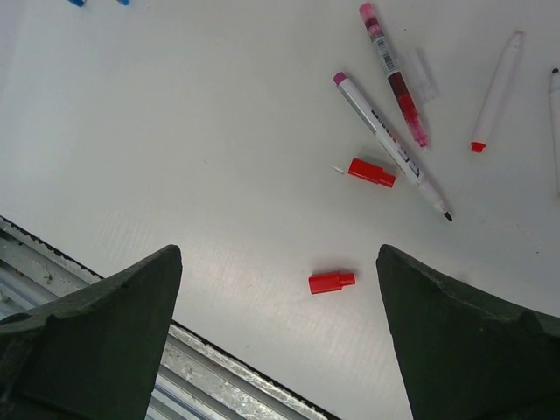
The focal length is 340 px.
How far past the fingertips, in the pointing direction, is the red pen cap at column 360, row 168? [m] 0.099 meters.
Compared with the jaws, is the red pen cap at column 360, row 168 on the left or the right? Right.
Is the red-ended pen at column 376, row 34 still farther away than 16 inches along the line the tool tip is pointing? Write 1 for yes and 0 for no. 0
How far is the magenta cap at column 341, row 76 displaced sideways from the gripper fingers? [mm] 47 millimeters to the right.
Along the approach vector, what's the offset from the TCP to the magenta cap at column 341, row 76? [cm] 15.8 centimeters.
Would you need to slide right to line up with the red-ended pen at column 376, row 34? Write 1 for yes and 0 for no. 1
